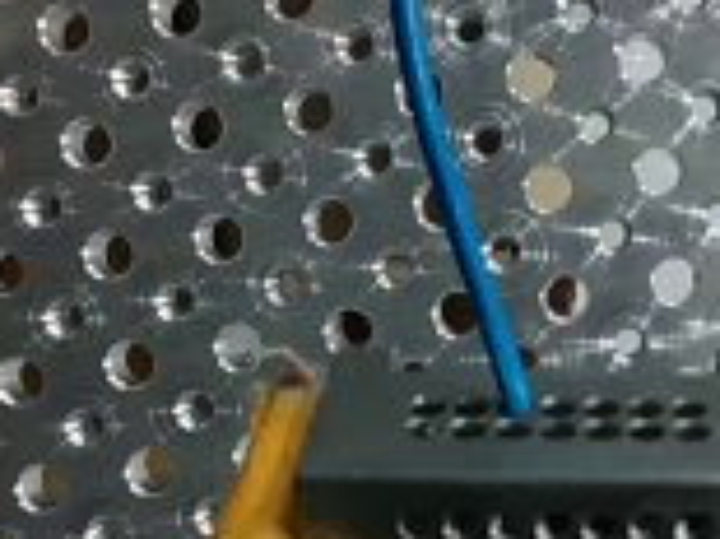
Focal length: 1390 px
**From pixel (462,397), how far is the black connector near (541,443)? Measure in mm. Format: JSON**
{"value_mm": 10}

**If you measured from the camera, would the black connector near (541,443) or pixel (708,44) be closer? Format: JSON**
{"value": "black connector near (541,443)"}

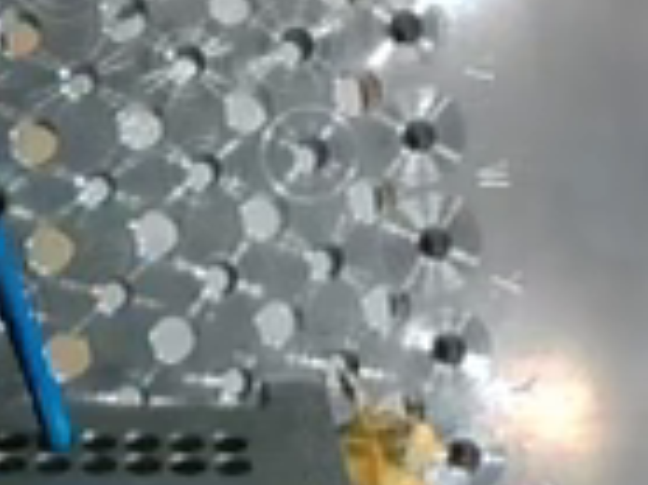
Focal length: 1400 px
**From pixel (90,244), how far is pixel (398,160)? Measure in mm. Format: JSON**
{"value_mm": 61}

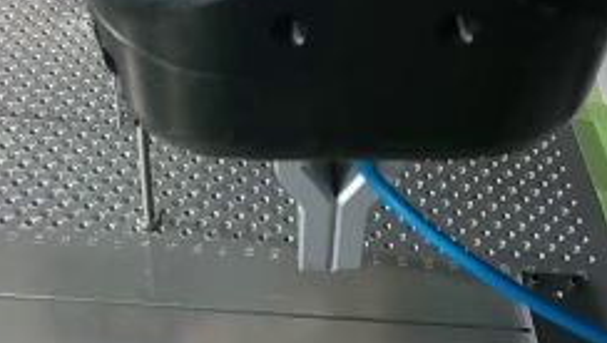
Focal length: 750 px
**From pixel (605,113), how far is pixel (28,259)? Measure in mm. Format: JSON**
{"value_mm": 544}

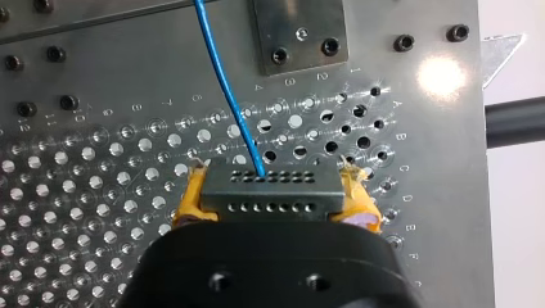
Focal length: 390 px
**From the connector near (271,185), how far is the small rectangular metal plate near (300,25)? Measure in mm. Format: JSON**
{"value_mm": 150}

